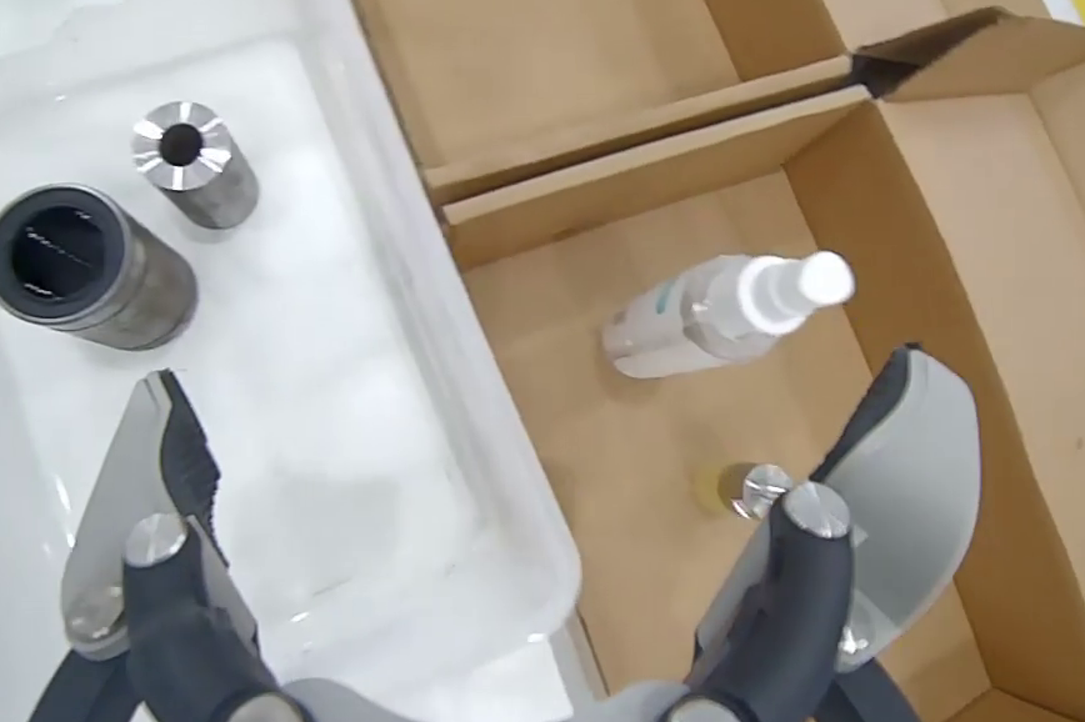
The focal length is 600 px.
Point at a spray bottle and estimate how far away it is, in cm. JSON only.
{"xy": [720, 316], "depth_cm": 20.0}
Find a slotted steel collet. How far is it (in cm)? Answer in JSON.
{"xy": [189, 174], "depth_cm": 23.5}
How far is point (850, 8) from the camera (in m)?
0.29
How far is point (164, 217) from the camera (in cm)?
27.9
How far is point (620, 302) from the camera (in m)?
0.30
